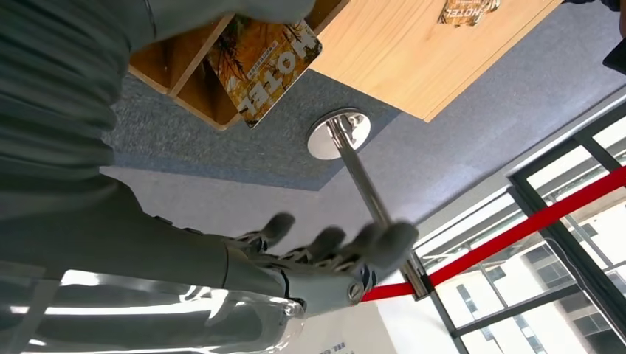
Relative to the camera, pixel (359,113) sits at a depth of 1.5 meters.
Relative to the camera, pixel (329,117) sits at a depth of 1.4 meters.
